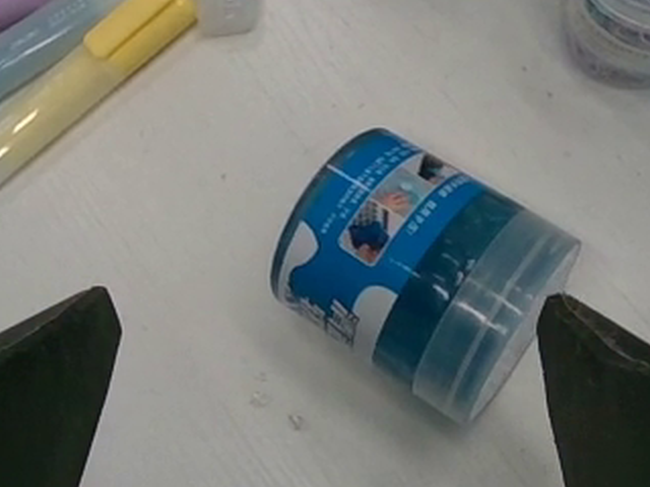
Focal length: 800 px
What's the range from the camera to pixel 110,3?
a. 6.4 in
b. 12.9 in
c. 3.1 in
b. 12.9 in
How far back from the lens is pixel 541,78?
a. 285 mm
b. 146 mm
a. 285 mm
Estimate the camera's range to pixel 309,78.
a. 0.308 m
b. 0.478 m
a. 0.308 m
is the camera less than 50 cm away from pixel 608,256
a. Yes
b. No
a. Yes
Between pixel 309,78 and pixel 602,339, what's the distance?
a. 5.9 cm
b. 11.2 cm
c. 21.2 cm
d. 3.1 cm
c. 21.2 cm
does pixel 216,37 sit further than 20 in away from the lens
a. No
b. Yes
a. No
